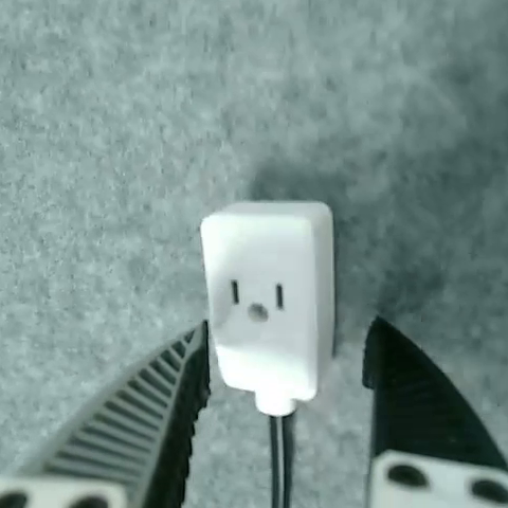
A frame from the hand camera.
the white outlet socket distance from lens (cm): 13
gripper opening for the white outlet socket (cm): 4
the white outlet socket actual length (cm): 7
